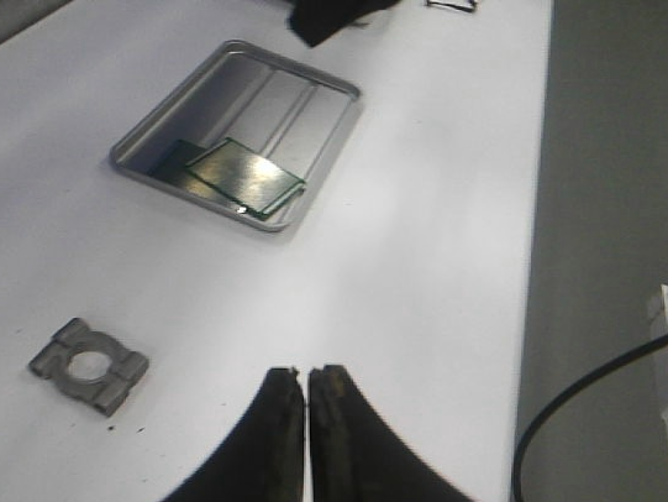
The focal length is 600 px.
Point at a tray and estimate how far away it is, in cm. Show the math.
Position in the image: (285, 110)
Edges: (165, 100), (331, 166)
Size in pixels = sqrt((331 - 165)^2 + (166 - 100)^2) = 179 px
True size: about 15.2 cm
Distance = focal length * true size / size in pixels = 600 * 15.2 / 179 = 50.9 cm
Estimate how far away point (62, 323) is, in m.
0.358
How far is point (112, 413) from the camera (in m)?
0.325
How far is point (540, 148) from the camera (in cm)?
60.8
